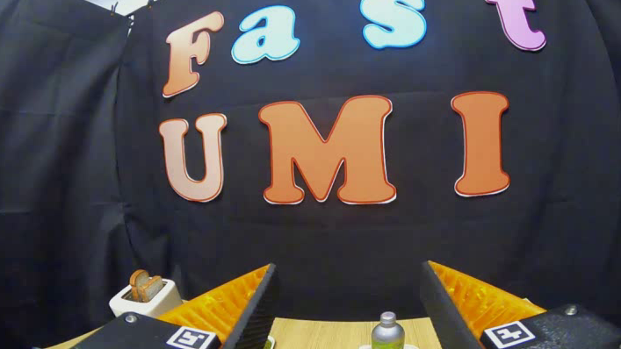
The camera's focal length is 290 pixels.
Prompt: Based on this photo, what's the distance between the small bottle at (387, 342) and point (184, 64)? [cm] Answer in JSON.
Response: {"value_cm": 105}

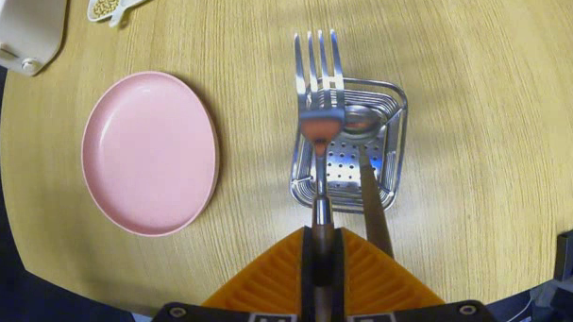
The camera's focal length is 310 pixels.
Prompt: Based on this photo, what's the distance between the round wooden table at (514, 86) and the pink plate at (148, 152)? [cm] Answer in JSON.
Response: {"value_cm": 43}

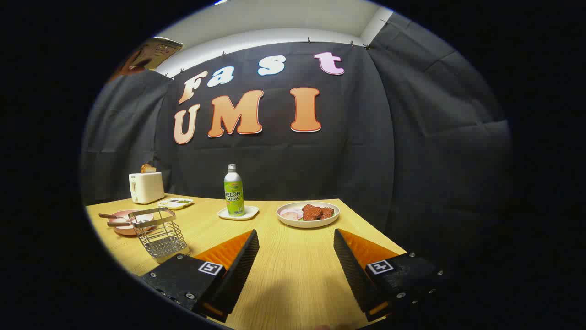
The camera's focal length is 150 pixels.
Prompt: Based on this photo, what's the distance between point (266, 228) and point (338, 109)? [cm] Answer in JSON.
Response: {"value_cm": 74}

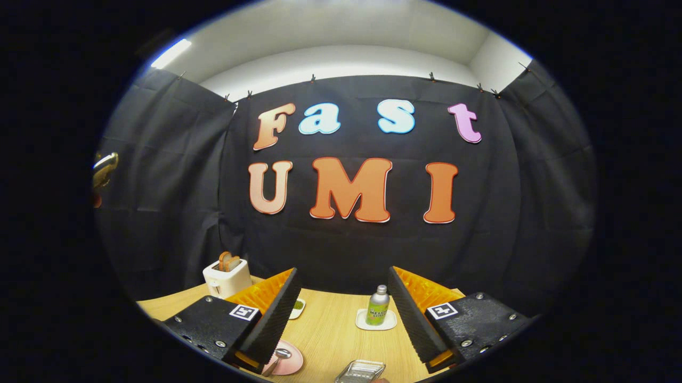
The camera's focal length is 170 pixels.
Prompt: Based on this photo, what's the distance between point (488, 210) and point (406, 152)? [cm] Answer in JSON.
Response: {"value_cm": 53}

